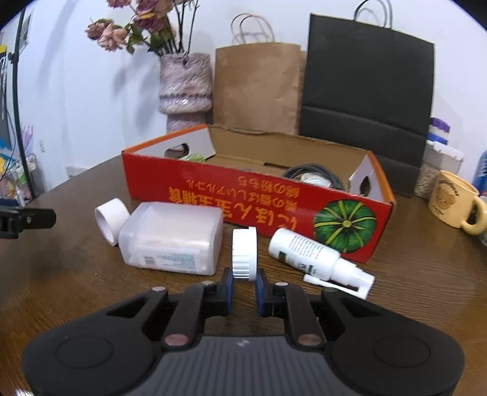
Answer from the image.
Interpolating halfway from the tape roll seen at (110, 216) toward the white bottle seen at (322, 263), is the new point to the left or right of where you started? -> Right
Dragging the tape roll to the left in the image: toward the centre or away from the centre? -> Away from the centre
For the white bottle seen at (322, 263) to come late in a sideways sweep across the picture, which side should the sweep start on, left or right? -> Left
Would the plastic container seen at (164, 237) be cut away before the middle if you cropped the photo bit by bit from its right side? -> No
